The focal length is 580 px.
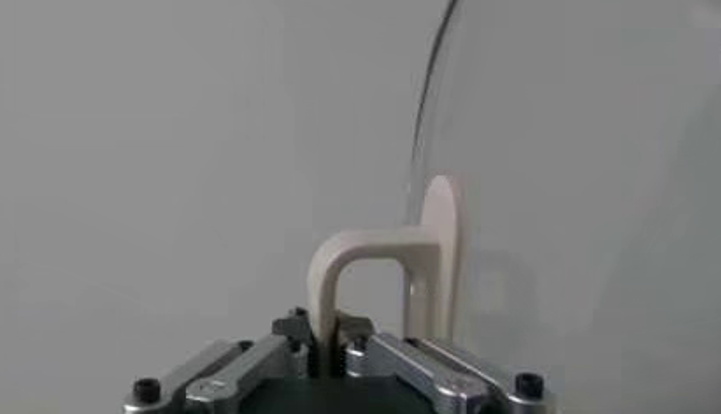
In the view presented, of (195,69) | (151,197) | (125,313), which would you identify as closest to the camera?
(195,69)

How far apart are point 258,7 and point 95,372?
49.6cm

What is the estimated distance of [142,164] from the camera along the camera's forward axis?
2.013 ft

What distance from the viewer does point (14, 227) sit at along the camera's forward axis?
25.23 inches

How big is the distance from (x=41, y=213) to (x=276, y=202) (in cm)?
28.0

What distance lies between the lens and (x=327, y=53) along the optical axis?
57.2cm

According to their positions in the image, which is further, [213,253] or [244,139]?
[213,253]

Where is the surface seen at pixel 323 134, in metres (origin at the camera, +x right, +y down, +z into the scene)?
(-0.040, -0.076, 0.600)

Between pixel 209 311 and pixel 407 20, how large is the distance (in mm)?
394

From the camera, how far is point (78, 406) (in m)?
0.724

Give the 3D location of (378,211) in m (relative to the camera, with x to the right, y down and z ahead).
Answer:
(0.016, 0.004, 0.629)

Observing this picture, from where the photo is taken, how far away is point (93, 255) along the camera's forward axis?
65.1cm

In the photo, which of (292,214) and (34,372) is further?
(34,372)

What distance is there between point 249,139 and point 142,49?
14.4cm

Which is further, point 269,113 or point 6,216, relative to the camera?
point 6,216

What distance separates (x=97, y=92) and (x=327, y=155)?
0.256 m

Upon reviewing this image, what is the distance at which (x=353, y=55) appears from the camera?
1.877ft

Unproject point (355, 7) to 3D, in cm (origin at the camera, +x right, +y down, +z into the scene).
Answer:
(-0.7, -19.2, 55.7)

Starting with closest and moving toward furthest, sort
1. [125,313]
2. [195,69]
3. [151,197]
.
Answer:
[195,69], [151,197], [125,313]

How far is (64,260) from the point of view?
654mm

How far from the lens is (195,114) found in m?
0.594

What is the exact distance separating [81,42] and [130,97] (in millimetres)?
75

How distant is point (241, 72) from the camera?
0.579m
